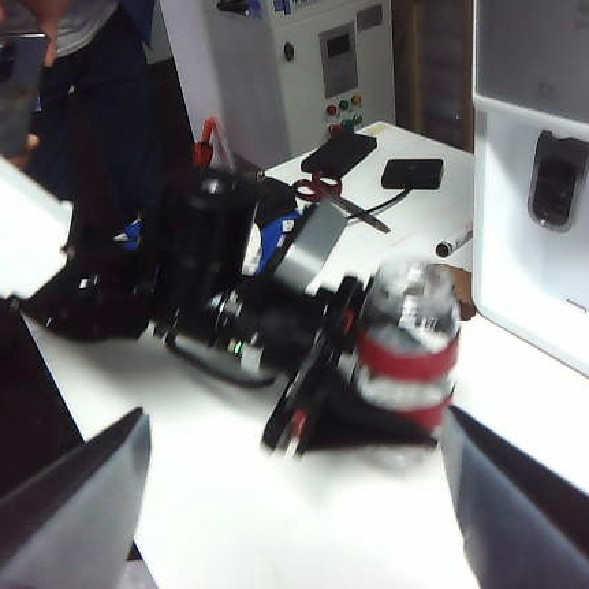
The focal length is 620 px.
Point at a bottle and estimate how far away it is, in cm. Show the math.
Position in the image: (407, 321)
Opposite edges: (401, 414), (415, 259)
Size in the image = √((415 - 401)² + (414 - 259)²) = 156 px
Real size ≈ 9.7 cm
Depth = focal length · real size / size in the image = 620 · 9.7 / 156 = 38.6 cm
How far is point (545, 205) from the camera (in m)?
0.47
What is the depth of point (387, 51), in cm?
211.1
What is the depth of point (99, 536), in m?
0.09
